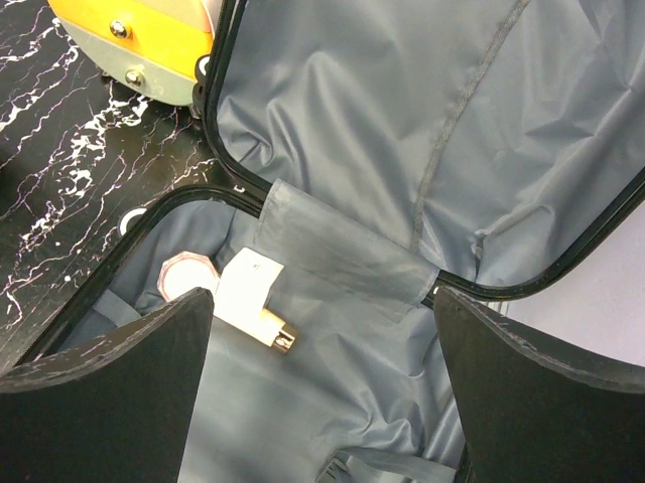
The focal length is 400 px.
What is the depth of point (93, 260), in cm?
48.7
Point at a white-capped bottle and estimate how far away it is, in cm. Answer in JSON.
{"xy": [248, 292], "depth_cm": 44.7}
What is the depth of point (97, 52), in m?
0.530
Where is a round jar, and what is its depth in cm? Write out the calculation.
Position in the image: (182, 278)
Edges: (157, 279), (216, 270)
Apparent size = sqrt((216 - 157)^2 + (279 - 270)^2) = 60 px
Real size ≈ 6.4 cm
Depth = focal length * real size / apparent size = 400 * 6.4 / 60 = 42.7 cm
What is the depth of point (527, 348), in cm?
8.5
